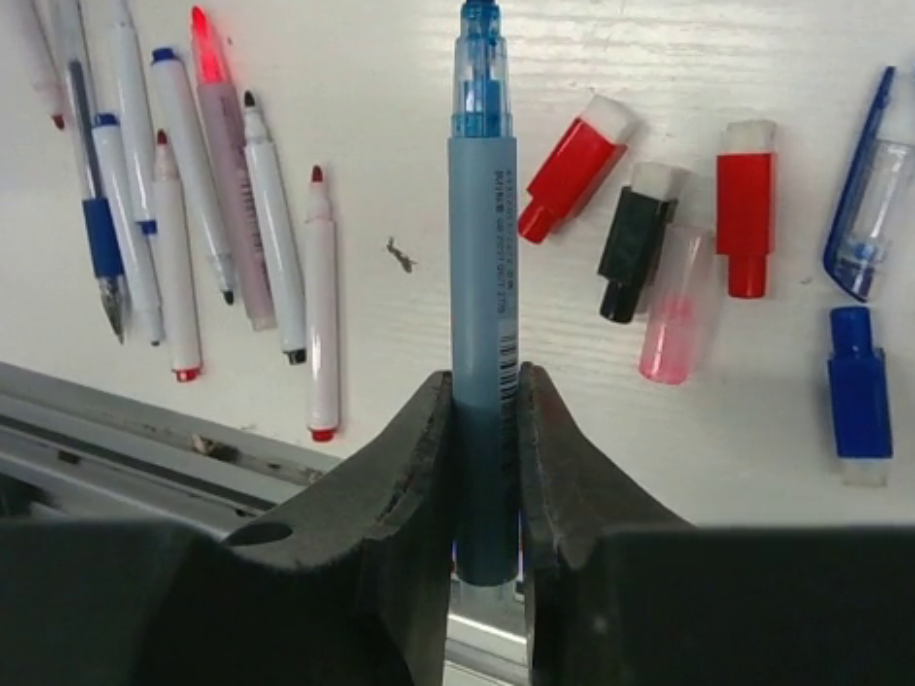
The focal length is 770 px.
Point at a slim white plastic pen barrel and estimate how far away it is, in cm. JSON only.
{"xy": [261, 152], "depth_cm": 24.1}
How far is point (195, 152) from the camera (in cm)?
25.6
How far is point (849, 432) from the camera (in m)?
0.170
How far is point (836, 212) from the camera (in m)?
0.172
